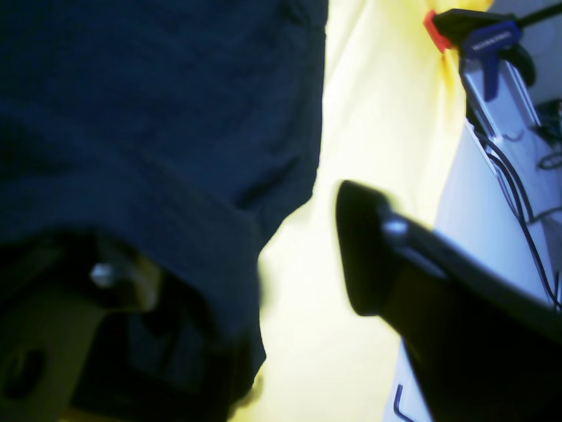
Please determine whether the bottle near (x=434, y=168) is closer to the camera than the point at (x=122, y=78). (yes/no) can't see any bottle
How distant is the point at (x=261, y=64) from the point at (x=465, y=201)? 39 centimeters
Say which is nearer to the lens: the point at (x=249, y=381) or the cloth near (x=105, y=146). the cloth near (x=105, y=146)
